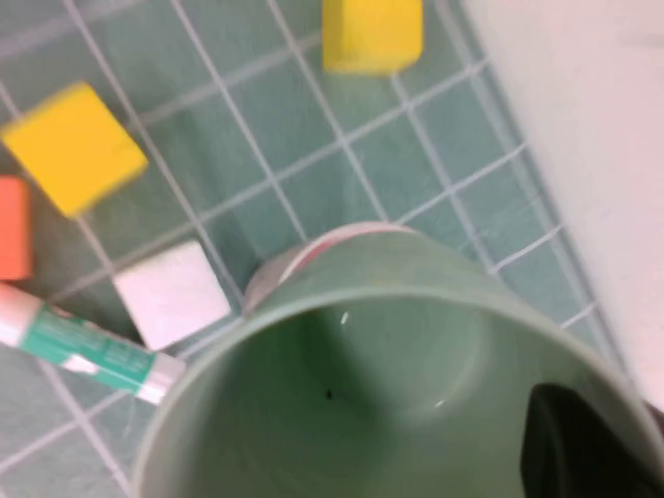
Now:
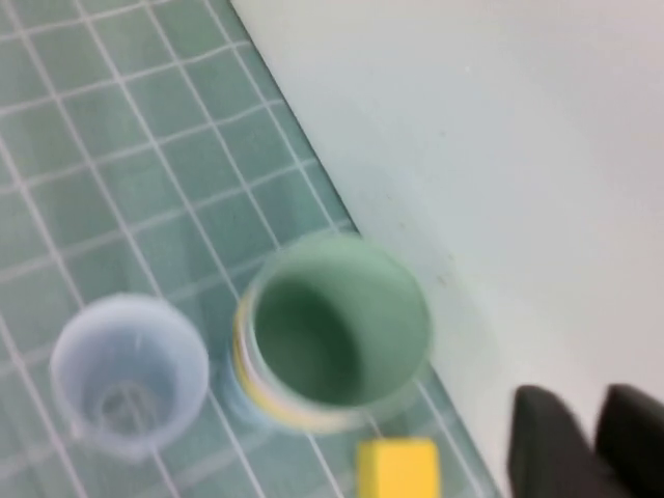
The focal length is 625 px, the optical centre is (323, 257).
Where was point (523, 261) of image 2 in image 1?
out of view
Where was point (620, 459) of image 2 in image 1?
on the gripper
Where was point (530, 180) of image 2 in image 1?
out of view
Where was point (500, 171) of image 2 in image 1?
out of view
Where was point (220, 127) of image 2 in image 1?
out of view
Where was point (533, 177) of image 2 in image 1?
out of view
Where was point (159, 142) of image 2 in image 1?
out of view
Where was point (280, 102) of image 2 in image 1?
out of view
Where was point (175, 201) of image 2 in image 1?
out of view
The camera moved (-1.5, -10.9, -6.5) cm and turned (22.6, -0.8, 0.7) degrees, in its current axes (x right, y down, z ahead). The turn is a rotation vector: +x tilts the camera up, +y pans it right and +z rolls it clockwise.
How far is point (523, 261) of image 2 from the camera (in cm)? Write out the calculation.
In image 1: out of view, so can't triangulate
Depth by eye ~ 31.2 cm
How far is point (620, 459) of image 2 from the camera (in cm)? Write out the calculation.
In image 1: it moves with the camera, so can't triangulate
Depth by eye ~ 10.4 cm
